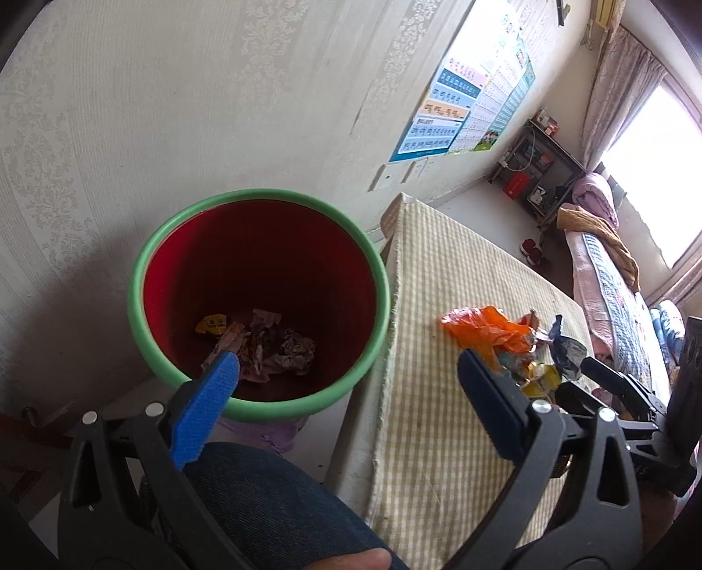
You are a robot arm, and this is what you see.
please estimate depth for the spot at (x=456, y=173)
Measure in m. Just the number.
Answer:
1.21
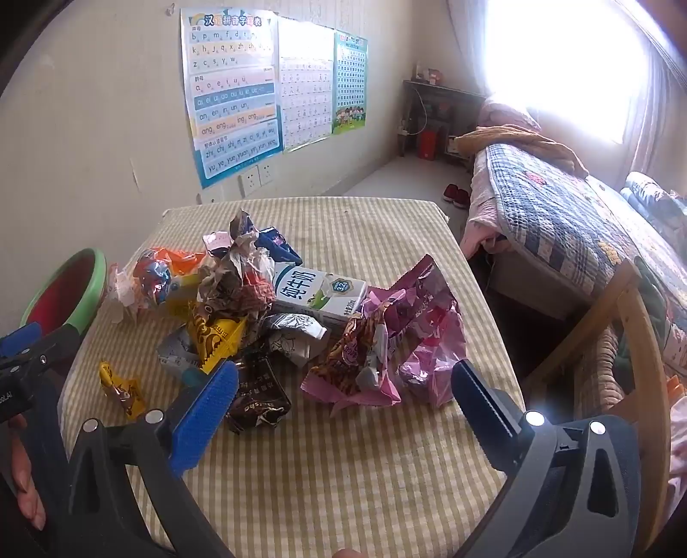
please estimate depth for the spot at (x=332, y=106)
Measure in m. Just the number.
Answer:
1.05
